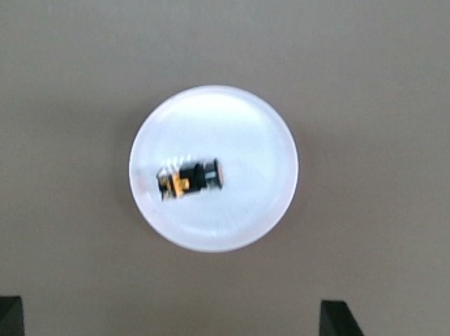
1. Say whether the white plate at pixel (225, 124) is less than 20 inches from the pincer tips. Yes or no?
Yes.
